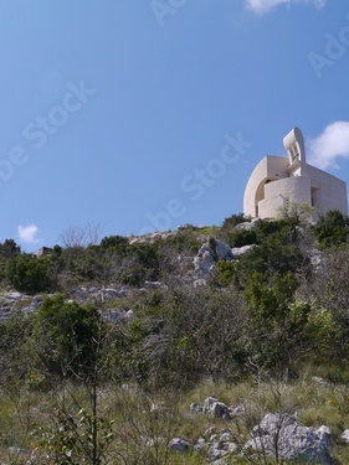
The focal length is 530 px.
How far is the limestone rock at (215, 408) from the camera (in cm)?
652.3
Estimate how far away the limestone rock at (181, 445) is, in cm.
543.0
